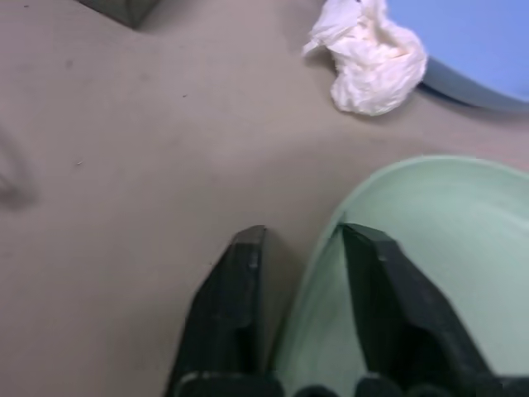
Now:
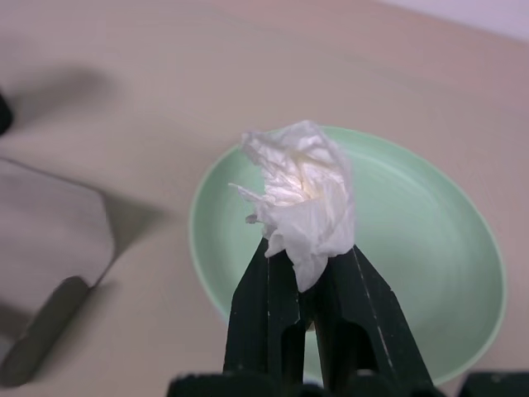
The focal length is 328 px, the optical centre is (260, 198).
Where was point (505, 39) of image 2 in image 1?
out of view
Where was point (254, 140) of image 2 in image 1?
moved
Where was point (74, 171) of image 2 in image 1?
out of view
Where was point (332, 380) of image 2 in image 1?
on the gripper
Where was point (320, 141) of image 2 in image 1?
moved
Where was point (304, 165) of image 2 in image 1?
moved
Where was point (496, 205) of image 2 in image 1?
out of view
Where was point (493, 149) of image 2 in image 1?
out of view
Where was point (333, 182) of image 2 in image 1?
moved
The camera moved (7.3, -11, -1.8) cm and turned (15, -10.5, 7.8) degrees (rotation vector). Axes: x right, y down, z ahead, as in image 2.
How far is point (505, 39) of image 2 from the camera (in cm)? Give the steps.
Same point in image 1: out of view, so can't triangulate
Estimated depth ≈ 42.5 cm
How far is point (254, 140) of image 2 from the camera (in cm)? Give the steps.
Same point in image 1: it moved, so can't triangulate
Estimated depth ≈ 9.2 cm
